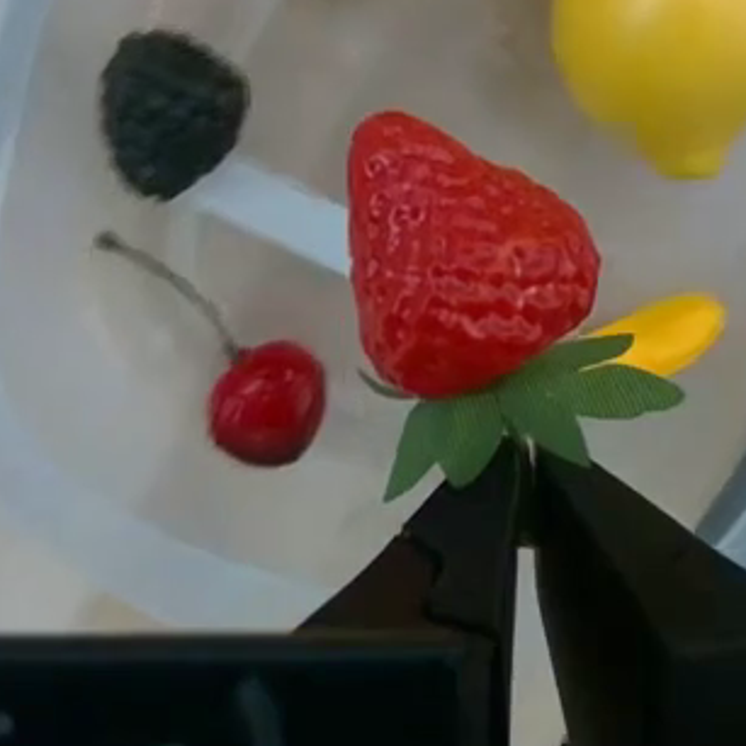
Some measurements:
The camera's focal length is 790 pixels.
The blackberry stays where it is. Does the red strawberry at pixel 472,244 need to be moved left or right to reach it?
left

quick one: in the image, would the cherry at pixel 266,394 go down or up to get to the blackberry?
up

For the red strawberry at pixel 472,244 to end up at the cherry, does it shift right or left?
left

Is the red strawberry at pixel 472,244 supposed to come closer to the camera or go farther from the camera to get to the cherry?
farther

